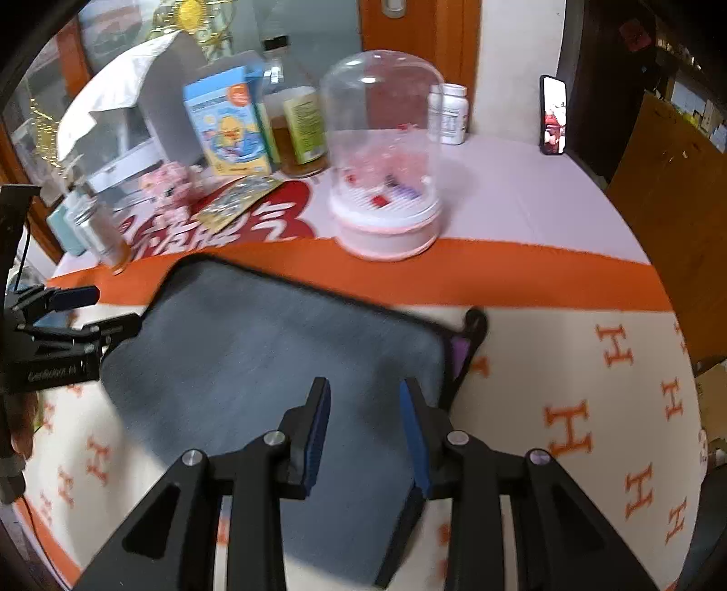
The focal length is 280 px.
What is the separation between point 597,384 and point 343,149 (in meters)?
0.289

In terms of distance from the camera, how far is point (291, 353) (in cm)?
20.0

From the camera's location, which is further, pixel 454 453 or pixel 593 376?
pixel 593 376

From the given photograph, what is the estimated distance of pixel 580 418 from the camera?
160 mm

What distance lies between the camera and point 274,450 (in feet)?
0.237

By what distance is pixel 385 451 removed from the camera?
0.526ft

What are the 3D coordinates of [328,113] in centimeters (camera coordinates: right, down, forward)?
(-2.7, -14.8, 16.7)

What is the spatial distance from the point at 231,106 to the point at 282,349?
0.321 meters

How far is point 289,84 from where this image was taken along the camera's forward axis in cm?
23.0

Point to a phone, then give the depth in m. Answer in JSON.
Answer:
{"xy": [552, 116], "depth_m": 0.317}

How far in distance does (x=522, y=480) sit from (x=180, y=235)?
16.09 inches

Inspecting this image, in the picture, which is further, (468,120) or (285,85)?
(468,120)

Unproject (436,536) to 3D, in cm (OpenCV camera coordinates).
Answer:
(4.6, 14.5, 13.2)

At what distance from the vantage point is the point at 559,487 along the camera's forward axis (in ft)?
0.169

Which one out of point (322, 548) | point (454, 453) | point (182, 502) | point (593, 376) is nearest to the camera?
point (182, 502)

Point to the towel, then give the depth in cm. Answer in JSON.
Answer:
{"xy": [255, 345], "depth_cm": 20.5}

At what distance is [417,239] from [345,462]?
7.32 inches

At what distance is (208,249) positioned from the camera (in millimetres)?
280

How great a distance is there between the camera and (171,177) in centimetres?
27.4
